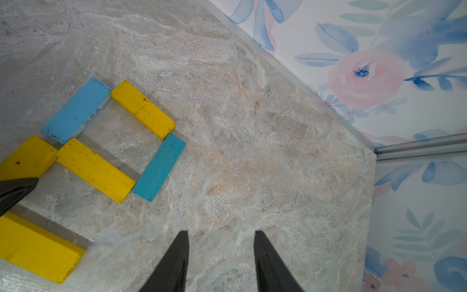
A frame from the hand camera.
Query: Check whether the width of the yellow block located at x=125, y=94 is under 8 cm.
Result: yes
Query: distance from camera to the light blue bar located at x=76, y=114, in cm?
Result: 20.6 cm
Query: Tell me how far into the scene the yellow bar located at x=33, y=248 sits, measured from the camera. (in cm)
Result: 17.1 cm
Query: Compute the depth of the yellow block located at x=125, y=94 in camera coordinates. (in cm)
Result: 23.0 cm
